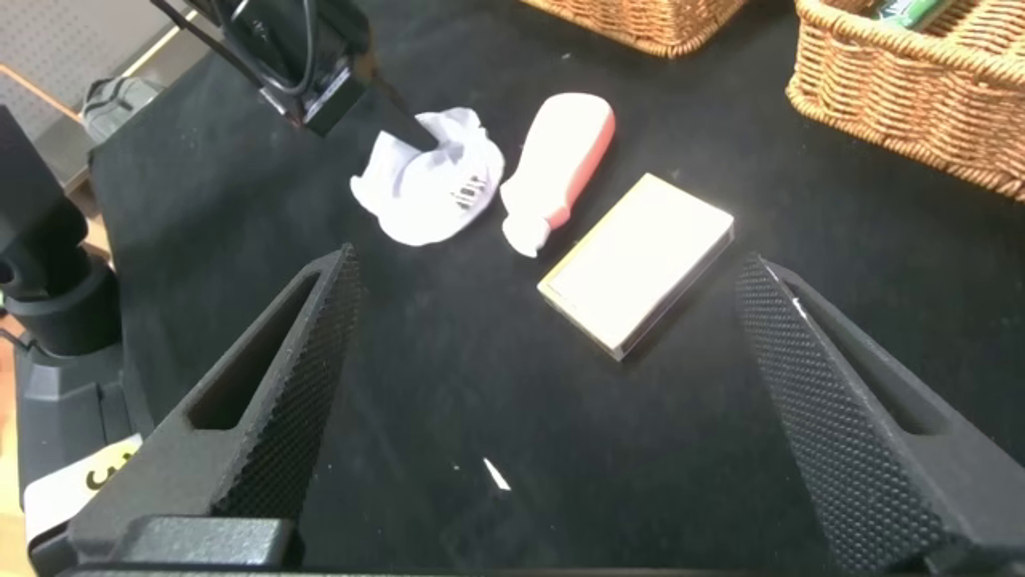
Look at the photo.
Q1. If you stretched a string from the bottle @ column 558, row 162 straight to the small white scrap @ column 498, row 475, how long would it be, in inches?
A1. approx 7.4 inches

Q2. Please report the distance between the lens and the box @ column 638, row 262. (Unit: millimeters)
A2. Close to 282 millimeters.

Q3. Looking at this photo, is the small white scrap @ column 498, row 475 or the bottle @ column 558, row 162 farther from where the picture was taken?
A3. Looks like the bottle.

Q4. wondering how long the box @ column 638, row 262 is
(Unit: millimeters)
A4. 97 millimeters or so.

